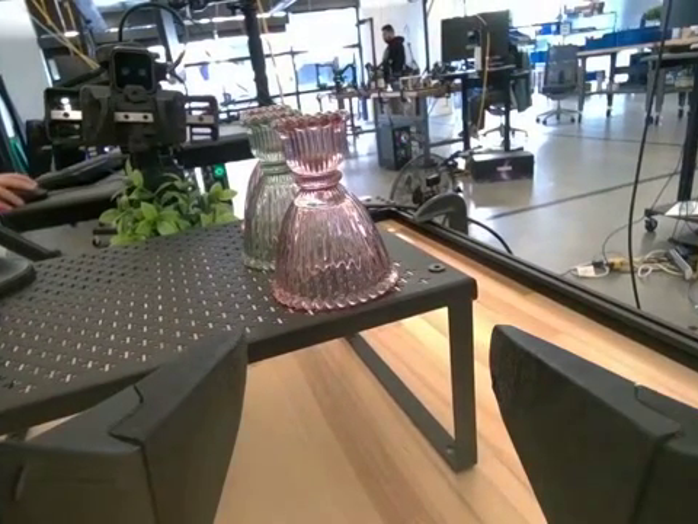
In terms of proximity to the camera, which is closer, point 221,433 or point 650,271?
point 221,433

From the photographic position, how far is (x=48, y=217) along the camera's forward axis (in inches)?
39.86

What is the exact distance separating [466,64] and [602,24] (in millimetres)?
1944

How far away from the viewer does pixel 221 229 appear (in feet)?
1.254

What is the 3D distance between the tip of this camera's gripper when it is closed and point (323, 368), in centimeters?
32.8

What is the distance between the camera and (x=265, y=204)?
0.993ft

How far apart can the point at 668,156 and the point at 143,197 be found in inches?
183.39

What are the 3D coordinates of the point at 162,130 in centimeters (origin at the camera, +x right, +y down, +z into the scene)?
(-20.6, -14.5, 51.0)

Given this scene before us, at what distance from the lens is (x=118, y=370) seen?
0.662ft

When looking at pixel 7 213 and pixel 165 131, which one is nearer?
pixel 165 131

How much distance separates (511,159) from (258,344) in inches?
168.69

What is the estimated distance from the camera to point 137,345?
22.0 cm

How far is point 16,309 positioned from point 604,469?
1.027 ft

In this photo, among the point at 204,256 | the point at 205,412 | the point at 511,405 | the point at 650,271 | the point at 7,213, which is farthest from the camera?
the point at 650,271

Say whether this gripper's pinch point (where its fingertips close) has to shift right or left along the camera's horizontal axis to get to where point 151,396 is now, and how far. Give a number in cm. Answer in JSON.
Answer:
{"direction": "left", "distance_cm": 3.4}

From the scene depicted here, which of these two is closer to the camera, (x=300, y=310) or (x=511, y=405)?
(x=511, y=405)

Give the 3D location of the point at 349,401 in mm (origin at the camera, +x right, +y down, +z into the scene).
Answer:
(0, 112, 382)

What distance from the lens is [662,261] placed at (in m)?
2.388

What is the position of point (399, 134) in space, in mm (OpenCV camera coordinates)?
(503, -1291, 4832)

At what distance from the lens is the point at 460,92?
447.3 cm

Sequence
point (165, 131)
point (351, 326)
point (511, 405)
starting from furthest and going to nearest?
point (165, 131) > point (351, 326) > point (511, 405)

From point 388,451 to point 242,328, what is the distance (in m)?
0.162

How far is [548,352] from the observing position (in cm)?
8.9

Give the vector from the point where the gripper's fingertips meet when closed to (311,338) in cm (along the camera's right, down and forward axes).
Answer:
(-2.3, 1.7, 11.6)

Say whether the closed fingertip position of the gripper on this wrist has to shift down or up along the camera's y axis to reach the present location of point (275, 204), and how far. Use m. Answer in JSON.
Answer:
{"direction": "up", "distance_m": 0.056}

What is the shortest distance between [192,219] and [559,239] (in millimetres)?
2651

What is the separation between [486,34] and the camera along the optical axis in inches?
164.71
